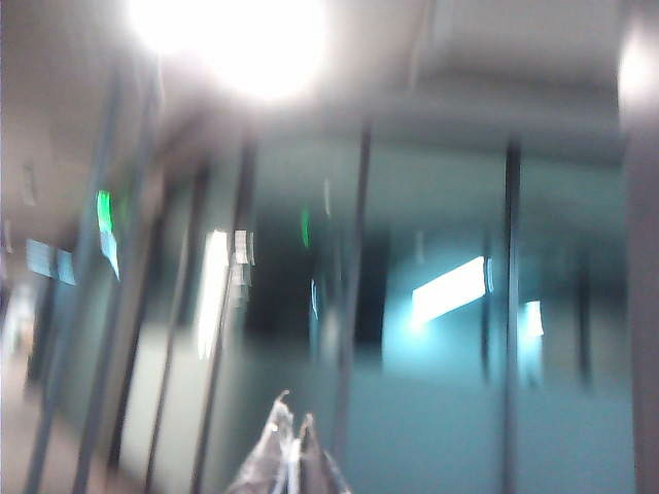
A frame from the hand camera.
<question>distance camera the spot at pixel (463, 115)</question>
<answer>Depth: 2.41 m.</answer>
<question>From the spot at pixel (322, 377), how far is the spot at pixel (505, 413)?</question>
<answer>approx 1.03 m</answer>
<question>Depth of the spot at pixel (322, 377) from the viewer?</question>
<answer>Maybe 2.69 m.</answer>
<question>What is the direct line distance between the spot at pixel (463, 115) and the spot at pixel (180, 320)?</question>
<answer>I'd say 2.34 m.</answer>
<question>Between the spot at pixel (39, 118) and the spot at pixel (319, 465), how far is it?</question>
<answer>That's roughly 3.15 m.</answer>
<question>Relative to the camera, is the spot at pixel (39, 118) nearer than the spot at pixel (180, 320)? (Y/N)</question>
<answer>Y</answer>
